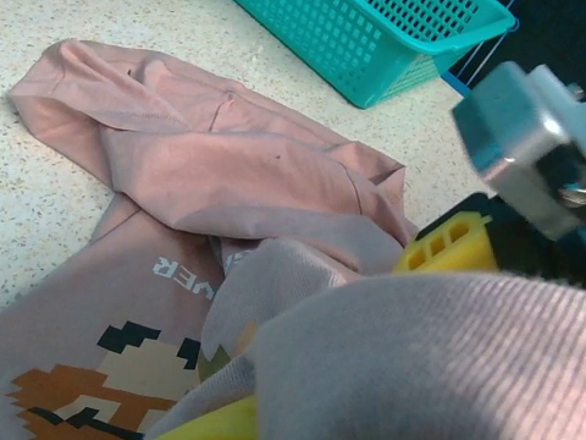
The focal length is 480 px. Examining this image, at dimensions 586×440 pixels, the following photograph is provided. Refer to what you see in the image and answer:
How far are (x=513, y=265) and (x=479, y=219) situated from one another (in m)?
0.02

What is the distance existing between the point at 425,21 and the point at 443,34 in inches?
1.23

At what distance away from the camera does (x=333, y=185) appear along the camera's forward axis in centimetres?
34.6

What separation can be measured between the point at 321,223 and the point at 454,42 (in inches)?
10.61

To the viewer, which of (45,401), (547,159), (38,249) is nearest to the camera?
(547,159)

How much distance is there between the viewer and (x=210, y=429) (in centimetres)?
7.1

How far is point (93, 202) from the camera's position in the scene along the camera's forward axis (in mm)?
322

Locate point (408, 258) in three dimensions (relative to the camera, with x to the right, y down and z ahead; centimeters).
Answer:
(5.3, 1.8, 21.6)

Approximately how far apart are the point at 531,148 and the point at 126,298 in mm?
234

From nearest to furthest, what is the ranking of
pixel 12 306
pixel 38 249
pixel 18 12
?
pixel 12 306 < pixel 38 249 < pixel 18 12

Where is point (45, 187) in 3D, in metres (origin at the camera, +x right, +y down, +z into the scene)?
(-0.162, -0.021, 0.315)

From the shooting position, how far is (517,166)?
0.390 ft

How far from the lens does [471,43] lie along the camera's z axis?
467mm

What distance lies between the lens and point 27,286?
271 millimetres

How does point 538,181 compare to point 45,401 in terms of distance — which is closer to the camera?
point 538,181

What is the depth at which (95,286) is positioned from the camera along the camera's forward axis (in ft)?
0.90

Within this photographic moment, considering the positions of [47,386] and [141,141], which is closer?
[47,386]

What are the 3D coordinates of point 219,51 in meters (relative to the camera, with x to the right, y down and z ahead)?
(-0.074, -0.169, 0.488)

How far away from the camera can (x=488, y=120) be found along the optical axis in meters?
0.13

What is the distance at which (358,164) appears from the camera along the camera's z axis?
438mm

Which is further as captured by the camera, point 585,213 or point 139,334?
point 139,334

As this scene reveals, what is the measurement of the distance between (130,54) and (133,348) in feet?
0.92
